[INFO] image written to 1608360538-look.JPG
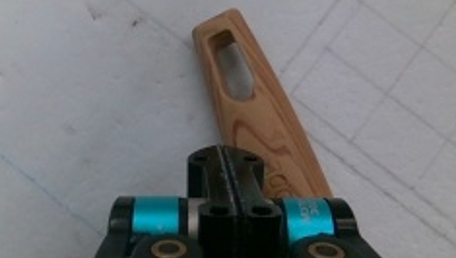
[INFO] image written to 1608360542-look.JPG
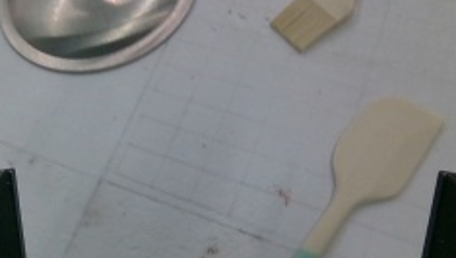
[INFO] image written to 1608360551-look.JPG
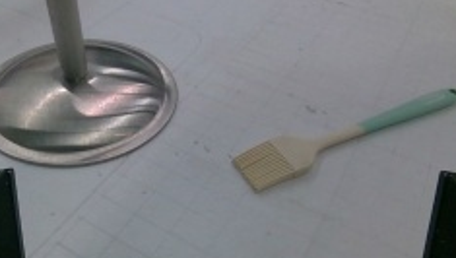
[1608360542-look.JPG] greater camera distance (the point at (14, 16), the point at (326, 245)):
the point at (14, 16)
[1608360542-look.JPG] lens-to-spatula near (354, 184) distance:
23.5 cm
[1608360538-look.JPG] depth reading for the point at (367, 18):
14.6 cm
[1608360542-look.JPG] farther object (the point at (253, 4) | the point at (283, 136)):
the point at (253, 4)
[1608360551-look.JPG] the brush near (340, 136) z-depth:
30.4 cm
